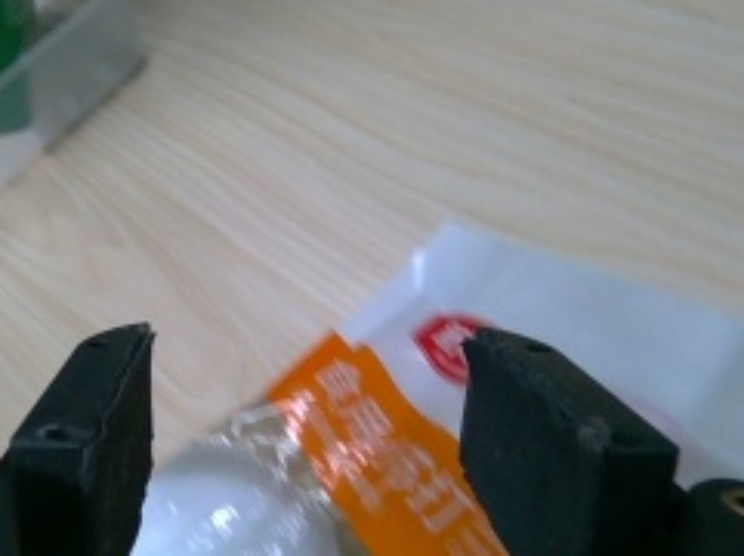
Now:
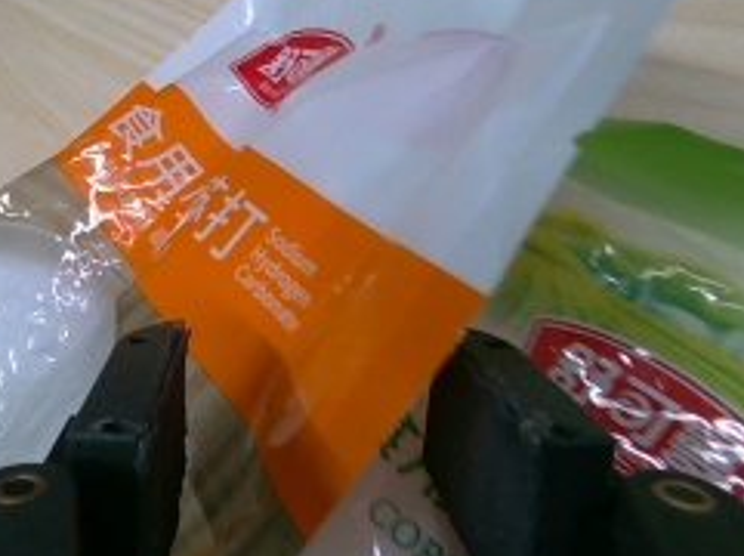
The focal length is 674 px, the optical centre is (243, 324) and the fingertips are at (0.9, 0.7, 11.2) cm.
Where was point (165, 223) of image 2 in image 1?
[368, 473]
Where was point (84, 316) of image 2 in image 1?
[298, 542]
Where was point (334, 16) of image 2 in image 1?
[504, 315]
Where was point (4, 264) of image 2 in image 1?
[229, 486]
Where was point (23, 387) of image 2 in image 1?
out of view
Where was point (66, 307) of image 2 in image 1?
[278, 529]
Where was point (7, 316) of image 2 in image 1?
[231, 532]
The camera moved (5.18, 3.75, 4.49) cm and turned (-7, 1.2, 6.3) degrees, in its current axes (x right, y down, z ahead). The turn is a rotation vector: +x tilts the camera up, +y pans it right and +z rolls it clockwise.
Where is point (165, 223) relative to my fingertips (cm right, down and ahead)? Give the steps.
Same point in image 1: (368, 473)
Lens distortion: small
Corrected for the turn = (368, 473) rotated by (7, -1.2, -6.3) degrees = (362, 375)
Shift in x = 362 - 165 = 197 px
Pixels from centre = 362 - 243 = 119 px
Depth = (focal length · move right - pixels from centre · move ahead) / shift = (674 · 5.18 - 119 · 4.49) / 197 = (3491.32 - 534.31) / 197 = 2957.01 / 197 = 15.0 cm
Right of the camera = (x - centre x) · depth / focal length = (165 - 243) · 15.0 / 674 = -1.7 cm
Down from the camera = (y - centre y) · depth / focal length = (223 - 324) · 15.0 / 674 = -2.2 cm
From the fingertips = (right, down, depth) - fingertips = (-1.7, -2.2, 15.0) - (0.9, 0.7, 11.2) = (-2.6, -2.9, 3.8) cm
Between the fingers? no
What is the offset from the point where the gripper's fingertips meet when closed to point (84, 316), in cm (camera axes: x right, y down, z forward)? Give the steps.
Same point in image 1: (298, 542)
Lens distortion: small
Corrected for the turn = (298, 542) rotated by (7, -1.2, -6.3) degrees = (301, 448)
Shift in x = 301 - 84 = 217 px
Pixels from centre = 301 - 243 = 58 px
Depth = (focal length · move right - pixels from centre · move ahead) / shift = (674 · 5.18 - 58 · 4.49) / 217 = (3491.32 - 260.42) / 217 = 3230.9 / 217 = 14.9 cm
Right of the camera = (x - centre x) · depth / focal length = (84 - 243) · 14.9 / 674 = -3.5 cm
Down from the camera = (y - centre y) · depth / focal length = (316 - 324) · 14.9 / 674 = -0.2 cm
From the fingertips = (right, down, depth) - fingertips = (-3.5, -0.2, 14.9) - (0.9, 0.7, 11.2) = (-4.4, -0.9, 3.7) cm
Between the fingers? no
